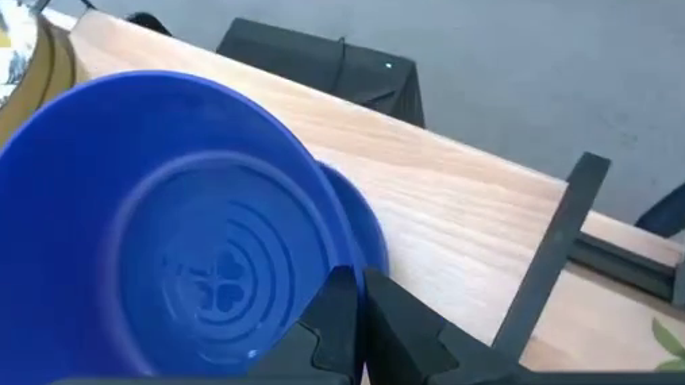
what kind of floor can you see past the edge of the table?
a plain grey floor
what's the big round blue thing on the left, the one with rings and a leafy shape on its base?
a blue plastic bowl
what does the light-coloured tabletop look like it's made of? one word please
wood
From where this photo was taken, how far away is the spot at x=145, y=265 (centimetres)? Round it. Use a full sentence.
The camera is separated from the spot at x=145, y=265 by 15 cm.
How far is point x=634, y=15 from where the picture was taken (centimetres)? Round it. Use a full sentence.
The camera's distance to point x=634, y=15 comes out to 122 cm.
